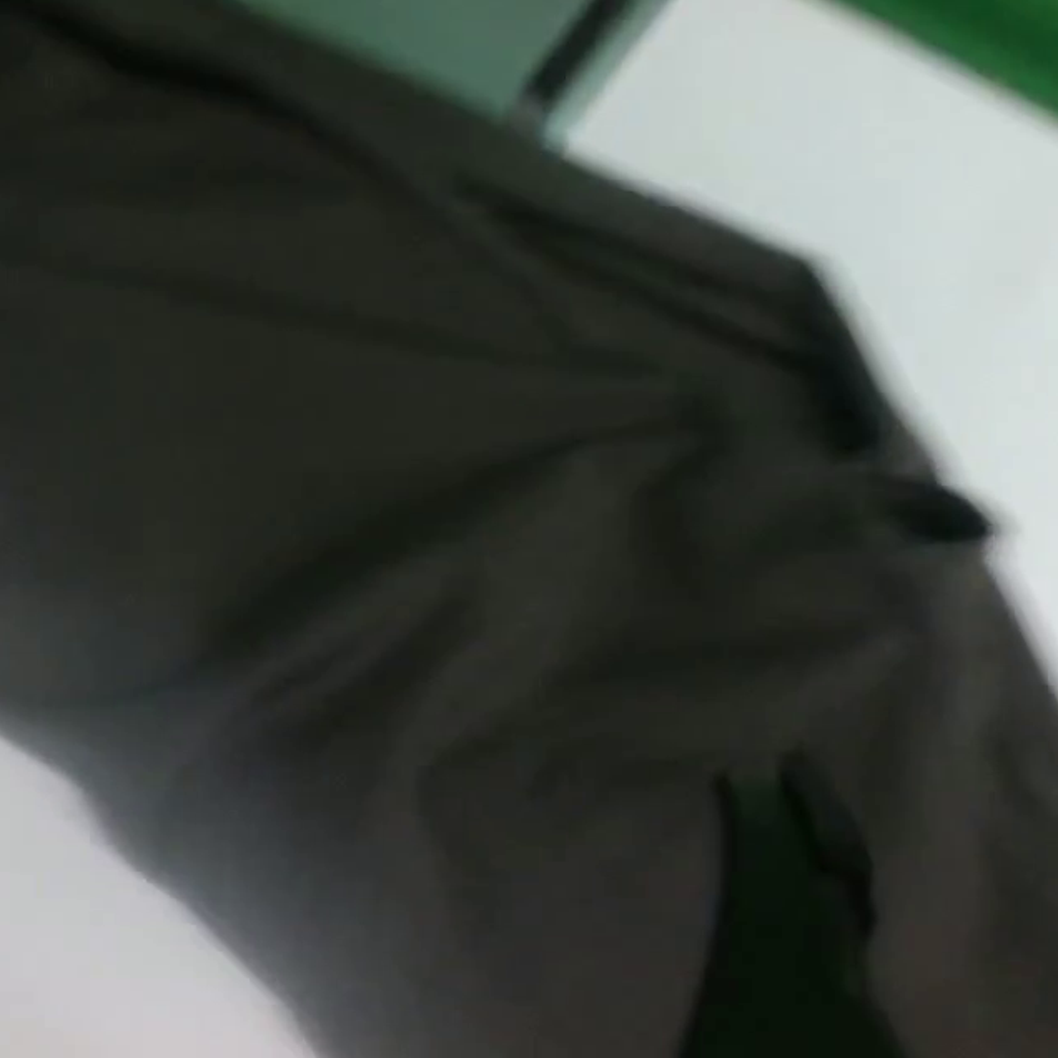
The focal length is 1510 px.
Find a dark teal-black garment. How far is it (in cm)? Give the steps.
Position in the image: (370, 478)
Endpoints: (121, 848), (790, 256)
Span in the image = √((790 - 121)² + (848 - 256)²) = 893 px
Actual span ≈ 25.5 cm
Depth = focal length · actual span / span in the image = 1510 · 25.5 / 893 = 43.1 cm
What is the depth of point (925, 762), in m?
0.386
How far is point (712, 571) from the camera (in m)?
0.409
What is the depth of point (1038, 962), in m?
0.368
